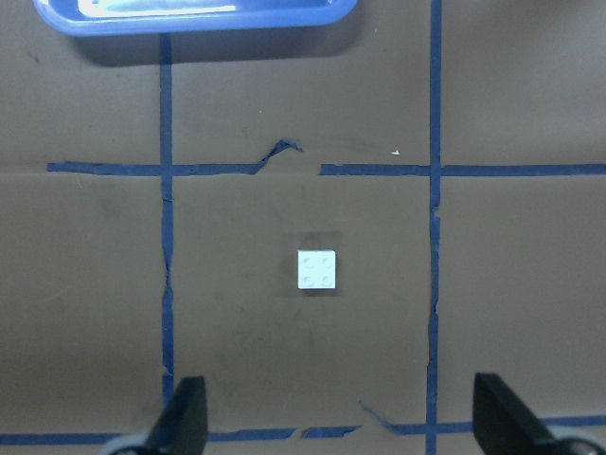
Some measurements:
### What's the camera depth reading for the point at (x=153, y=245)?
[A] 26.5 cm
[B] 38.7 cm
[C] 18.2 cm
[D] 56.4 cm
[B] 38.7 cm

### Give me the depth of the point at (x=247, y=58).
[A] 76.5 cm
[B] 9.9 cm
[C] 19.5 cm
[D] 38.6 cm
[D] 38.6 cm

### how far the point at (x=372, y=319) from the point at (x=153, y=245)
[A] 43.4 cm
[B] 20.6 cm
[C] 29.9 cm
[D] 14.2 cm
[B] 20.6 cm

